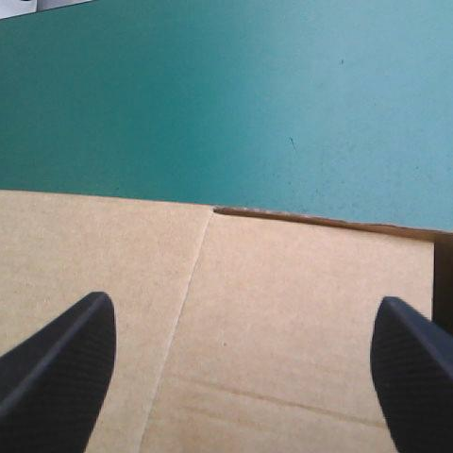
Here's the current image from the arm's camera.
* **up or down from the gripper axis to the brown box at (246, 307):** down
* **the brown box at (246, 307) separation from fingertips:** 0.050 m
